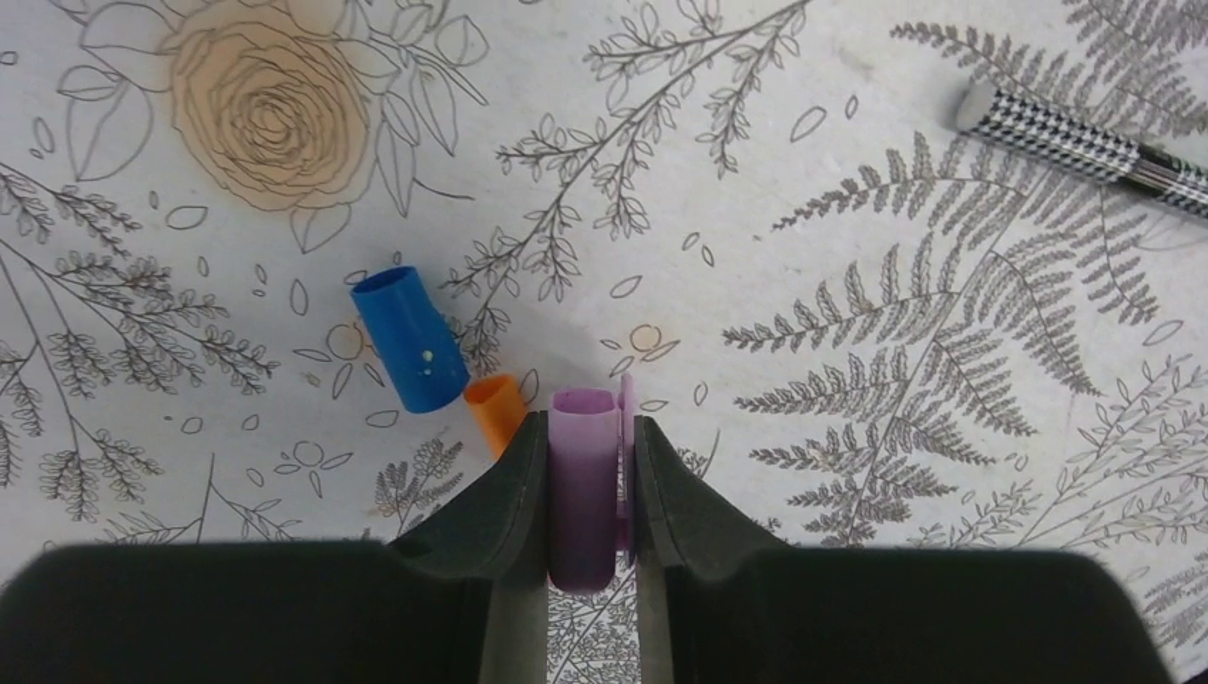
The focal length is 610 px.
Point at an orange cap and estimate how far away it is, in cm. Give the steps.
Location: (497, 411)
Edges: (478, 424), (524, 401)
Size in pixels = √((524 - 478)² + (424 - 401)²) = 51 px
Physical size ≈ 1.2 cm
Depth = focal length · physical size / size in pixels = 610 · 1.2 / 51 = 14.4 cm
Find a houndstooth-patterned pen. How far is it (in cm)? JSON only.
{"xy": [1090, 141], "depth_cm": 12.2}
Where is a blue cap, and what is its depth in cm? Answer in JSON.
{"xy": [409, 338], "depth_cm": 13.3}
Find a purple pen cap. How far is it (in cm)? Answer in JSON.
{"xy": [584, 483], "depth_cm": 11.8}
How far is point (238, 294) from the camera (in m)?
0.140
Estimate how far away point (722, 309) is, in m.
0.145
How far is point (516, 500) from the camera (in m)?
0.092
